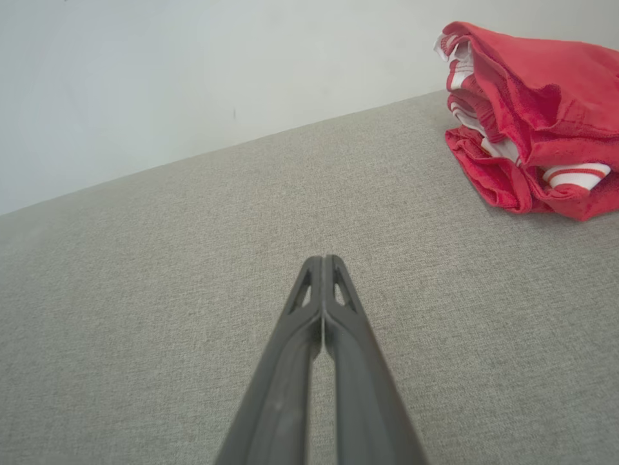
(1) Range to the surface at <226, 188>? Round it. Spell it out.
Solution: Thirty-four centimetres.
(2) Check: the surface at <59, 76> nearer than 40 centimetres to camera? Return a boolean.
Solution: False
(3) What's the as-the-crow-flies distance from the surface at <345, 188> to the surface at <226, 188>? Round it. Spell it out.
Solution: Thirteen centimetres.
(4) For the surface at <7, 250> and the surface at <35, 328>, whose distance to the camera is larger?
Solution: The surface at <7, 250>.
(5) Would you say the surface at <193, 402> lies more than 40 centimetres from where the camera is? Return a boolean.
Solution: False
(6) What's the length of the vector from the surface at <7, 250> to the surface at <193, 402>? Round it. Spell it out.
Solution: Thirty-five centimetres.
